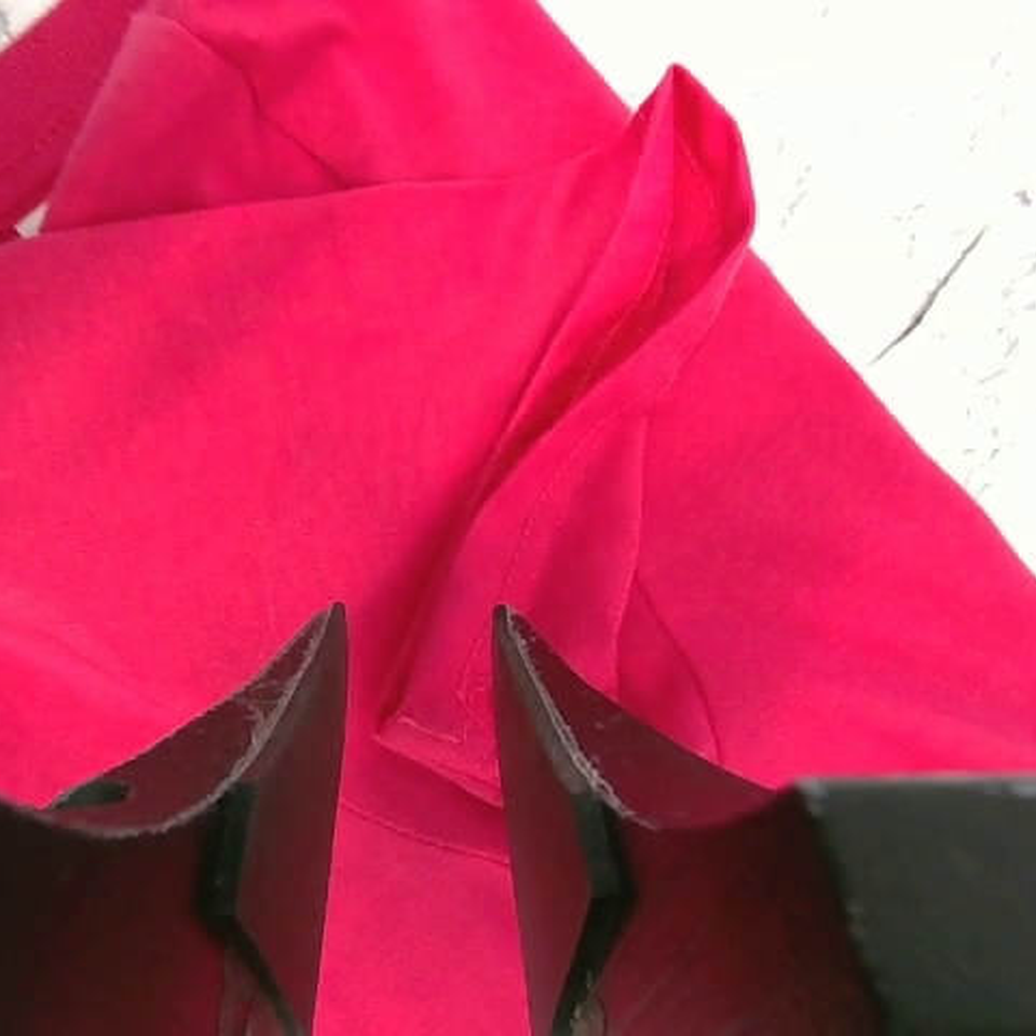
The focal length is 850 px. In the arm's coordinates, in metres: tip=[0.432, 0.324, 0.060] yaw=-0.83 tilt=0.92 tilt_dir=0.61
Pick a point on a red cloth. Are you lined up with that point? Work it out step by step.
Red cloth: pixel (380, 324)
Going straight down, the gripper lands at: (395, 625)
Offset right in the image ≈ -0.004 m
Offset up in the image ≈ 0.063 m
Image right, in the arm's axes = (cos(yaw), sin(yaw)) = (cos(-0.83), sin(-0.83)) = (0.675, -0.738)
Image up, in the arm's axes = (-sin(yaw), cos(yaw)) = (0.738, 0.675)
Move = offset right × image right + offset up × image up = -0.004 × (0.675, -0.738) + 0.063 × (0.738, 0.675) = (0.044, 0.045) m
Target = tip + move = (0.432, 0.324) + (0.044, 0.045) = (0.476, 0.369) m
Length of the move = √(0.044² + 0.045²) = 0.063 m
Lined up (within 0.02 m)? 0.063 ≥ 0.02, so no
